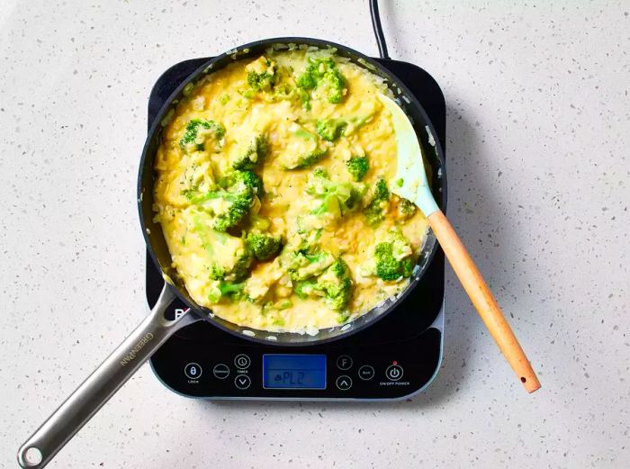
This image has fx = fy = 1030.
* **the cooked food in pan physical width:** 25.8 cm.
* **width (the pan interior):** 28.4 cm.
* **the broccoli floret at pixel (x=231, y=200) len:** 5.5 cm.
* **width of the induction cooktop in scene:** 30.6 cm.
